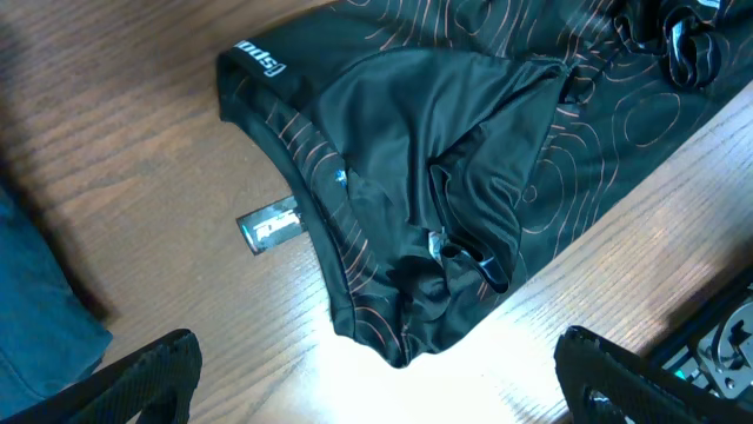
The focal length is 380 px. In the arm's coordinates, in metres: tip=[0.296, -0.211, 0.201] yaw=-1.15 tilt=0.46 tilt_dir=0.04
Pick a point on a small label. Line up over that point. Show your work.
Small label: pixel (268, 227)
Where the gripper would land: (329, 249)
Offset right in the image: about -0.045 m
Offset up in the image: about 0.016 m
Image right, in the arm's axes = (cos(yaw), sin(yaw)) = (cos(-1.15), sin(-1.15)) = (0.408, -0.913)
Image up, in the arm's axes = (-sin(yaw), cos(yaw)) = (0.913, 0.408)
Move = offset right * image right + offset up * image up = -0.045 * (0.408, -0.913) + 0.016 * (0.913, 0.408) = (-0.004, 0.048) m
Goal = tip + move = (0.296, -0.211) + (-0.004, 0.048) = (0.292, -0.163) m
Distance to move = sqrt((-0.004)^2 + 0.048^2) = 0.048 m
Lined up before moving (within 0.02 m)? 0.048 >= 0.02, so no
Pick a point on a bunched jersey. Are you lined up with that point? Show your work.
Bunched jersey: pixel (447, 177)
Where the gripper would land: (329, 249)
Offset right in the image: about 0.091 m
Offset up in the image: about 0.057 m
Image right, in the arm's axes = (cos(yaw), sin(yaw)) = (cos(-1.15), sin(-1.15)) = (0.408, -0.913)
Image up, in the arm's axes = (-sin(yaw), cos(yaw)) = (0.913, 0.408)
Move = offset right * image right + offset up * image up = 0.091 * (0.408, -0.913) + 0.057 * (0.913, 0.408) = (0.089, -0.060) m
Goal = tip + move = (0.296, -0.211) + (0.089, -0.060) = (0.385, -0.271) m
Distance to move = sqrt(0.089^2 + (-0.060)^2) = 0.107 m
Lined up (within 0.02 m)? 0.107 >= 0.02, so no
